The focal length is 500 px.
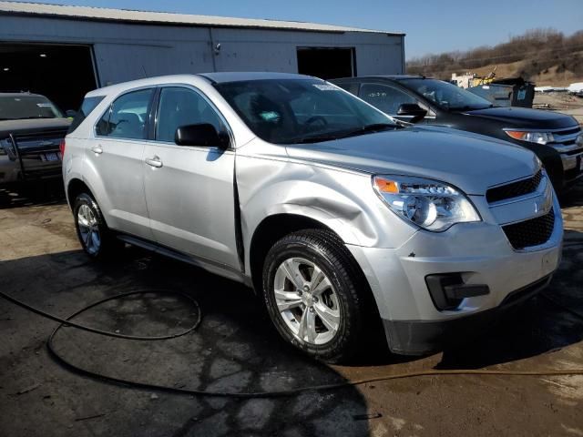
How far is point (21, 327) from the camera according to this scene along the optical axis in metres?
3.62

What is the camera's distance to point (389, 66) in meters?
25.7

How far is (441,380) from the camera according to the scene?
8.73 ft

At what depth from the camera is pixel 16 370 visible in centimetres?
302

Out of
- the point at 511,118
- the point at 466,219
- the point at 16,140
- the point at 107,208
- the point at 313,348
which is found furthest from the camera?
the point at 16,140

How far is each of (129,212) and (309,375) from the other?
2.23 metres

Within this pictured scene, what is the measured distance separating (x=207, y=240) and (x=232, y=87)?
43.8 inches

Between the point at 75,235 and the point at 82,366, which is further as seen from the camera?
the point at 75,235

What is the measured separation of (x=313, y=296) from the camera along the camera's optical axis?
2777mm

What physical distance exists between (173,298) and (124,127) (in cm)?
156

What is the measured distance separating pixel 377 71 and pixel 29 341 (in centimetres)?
2414

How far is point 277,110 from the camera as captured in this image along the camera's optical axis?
3.47m

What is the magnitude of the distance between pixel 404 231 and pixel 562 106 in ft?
76.2

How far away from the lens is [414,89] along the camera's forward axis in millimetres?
6379

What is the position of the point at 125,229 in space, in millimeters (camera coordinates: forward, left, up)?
(4391, 1465, -100)

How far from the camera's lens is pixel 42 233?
249 inches

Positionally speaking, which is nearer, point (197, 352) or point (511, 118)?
point (197, 352)

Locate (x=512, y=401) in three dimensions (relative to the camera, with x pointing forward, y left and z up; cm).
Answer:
(243, -108, -89)

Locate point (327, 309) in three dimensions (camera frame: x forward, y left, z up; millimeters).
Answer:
(2738, -198, -498)

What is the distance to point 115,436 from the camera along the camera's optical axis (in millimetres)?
2371

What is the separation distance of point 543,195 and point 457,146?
55 centimetres

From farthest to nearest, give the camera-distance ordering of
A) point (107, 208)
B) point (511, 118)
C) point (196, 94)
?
point (511, 118)
point (107, 208)
point (196, 94)
